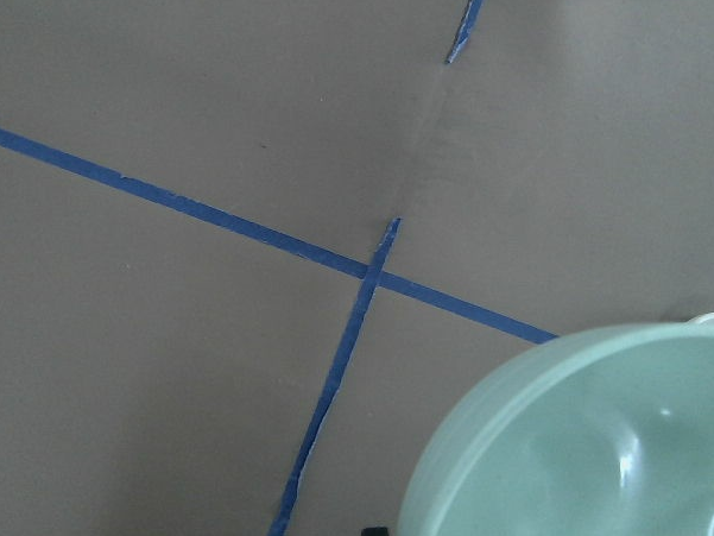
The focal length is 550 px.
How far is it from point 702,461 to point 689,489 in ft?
0.03

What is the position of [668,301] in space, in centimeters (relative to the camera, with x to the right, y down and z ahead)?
(21.2, 2.3, 37.5)

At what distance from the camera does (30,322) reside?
335 mm

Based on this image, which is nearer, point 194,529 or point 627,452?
point 627,452

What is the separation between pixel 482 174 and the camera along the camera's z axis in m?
0.36

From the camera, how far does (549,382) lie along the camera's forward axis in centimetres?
16.0

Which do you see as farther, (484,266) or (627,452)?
(484,266)

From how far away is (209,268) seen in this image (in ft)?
1.13

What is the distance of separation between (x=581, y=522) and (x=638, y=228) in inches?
9.81

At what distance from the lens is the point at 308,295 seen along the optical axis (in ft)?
1.15

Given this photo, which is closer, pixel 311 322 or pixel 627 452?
pixel 627 452

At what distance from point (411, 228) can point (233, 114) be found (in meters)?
0.13

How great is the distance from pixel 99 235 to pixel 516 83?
28.4 cm

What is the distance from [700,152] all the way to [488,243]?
16.3 centimetres

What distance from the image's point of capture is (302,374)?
0.35 meters

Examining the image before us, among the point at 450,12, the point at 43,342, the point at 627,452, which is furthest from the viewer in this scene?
the point at 450,12

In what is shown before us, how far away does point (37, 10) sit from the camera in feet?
1.10

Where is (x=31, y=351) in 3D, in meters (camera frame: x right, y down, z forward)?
(-0.198, 0.051, 0.335)

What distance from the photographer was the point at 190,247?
345mm

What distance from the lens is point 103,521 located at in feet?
1.11

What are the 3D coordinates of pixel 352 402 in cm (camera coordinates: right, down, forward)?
(-0.3, 8.6, 35.4)

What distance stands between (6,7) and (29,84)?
4.9cm

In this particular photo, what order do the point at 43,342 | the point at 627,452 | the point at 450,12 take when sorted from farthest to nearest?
the point at 450,12
the point at 43,342
the point at 627,452
